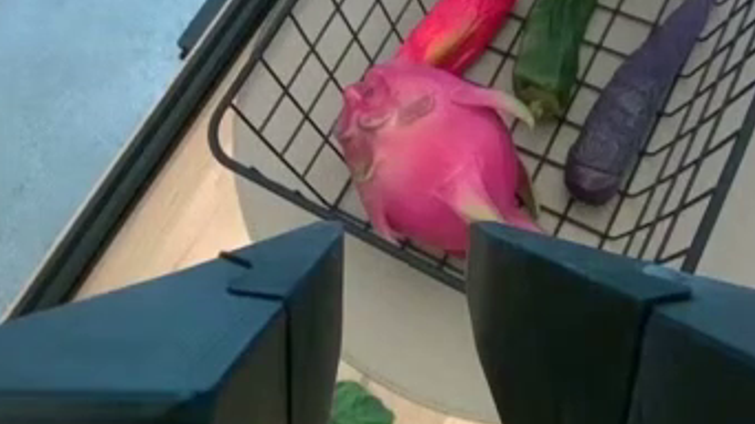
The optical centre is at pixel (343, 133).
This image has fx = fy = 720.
> To reach the pink-red radish, what x, y, z offset in mm should be added to the fingertip position? Axes are the camera's: x forward, y left, z up.
(244, -36, 11)
> the fingertips are the origin. camera axes are x forward, y left, z up. where is the dark eggplant, in mm?
(296, -157, 40)
